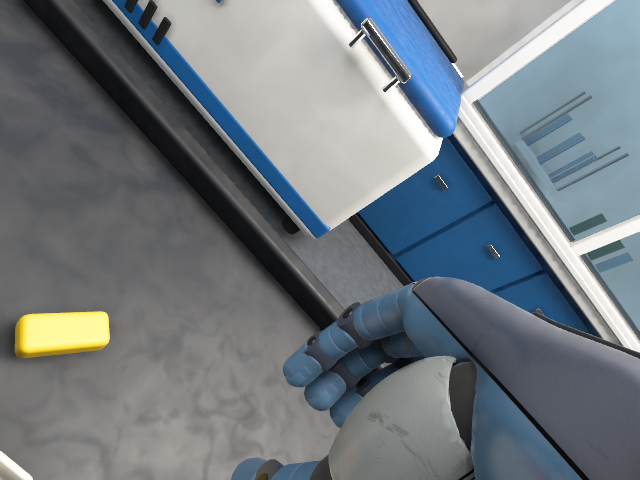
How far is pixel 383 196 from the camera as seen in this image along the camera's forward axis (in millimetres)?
2281

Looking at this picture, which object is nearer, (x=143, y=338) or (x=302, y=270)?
(x=143, y=338)

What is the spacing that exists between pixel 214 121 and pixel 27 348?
60.93 inches

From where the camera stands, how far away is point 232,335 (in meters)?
0.41

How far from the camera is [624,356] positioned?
0.06 meters

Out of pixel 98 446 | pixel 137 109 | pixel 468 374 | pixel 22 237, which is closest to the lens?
pixel 468 374

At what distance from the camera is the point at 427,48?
180.7 centimetres

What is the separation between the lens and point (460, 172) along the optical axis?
2.05 metres

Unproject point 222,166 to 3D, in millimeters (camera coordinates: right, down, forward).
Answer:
(-484, -365, 1831)

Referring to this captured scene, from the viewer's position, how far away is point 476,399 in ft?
0.22

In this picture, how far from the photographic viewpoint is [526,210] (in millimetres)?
1956

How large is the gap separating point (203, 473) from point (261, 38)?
1467 mm

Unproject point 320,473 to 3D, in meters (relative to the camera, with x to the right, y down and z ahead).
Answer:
(0.000, 0.055, 0.087)

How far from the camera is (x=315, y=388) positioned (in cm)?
15.7

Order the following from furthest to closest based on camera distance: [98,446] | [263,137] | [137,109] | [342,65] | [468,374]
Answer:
[263,137]
[342,65]
[137,109]
[98,446]
[468,374]

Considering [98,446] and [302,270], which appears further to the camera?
[302,270]

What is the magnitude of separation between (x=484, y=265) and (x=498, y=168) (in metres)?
0.65

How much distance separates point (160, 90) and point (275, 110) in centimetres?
65.6

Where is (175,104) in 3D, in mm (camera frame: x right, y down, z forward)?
(-706, -662, 1803)

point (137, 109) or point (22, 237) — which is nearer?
point (22, 237)

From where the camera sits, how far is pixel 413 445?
71mm

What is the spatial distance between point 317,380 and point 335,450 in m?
0.08

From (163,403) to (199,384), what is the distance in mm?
38
